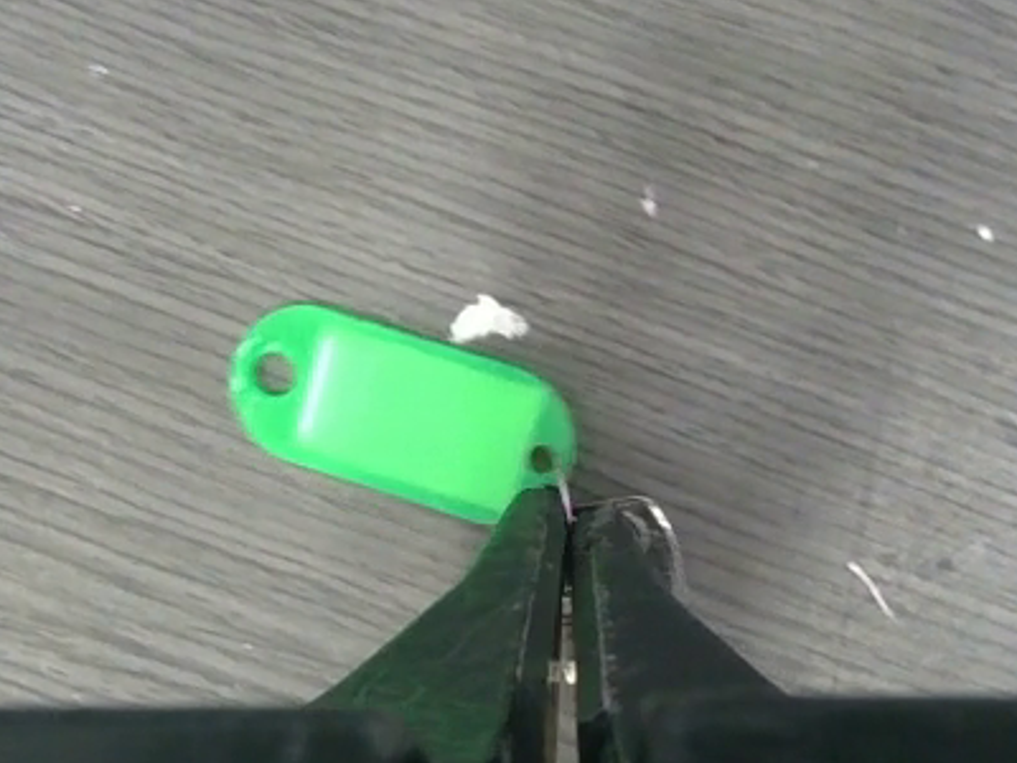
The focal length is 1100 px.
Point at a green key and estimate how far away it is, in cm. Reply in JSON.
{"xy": [390, 408], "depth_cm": 15.1}
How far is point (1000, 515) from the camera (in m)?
0.151
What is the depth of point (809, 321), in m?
0.149
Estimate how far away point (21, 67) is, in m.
0.151
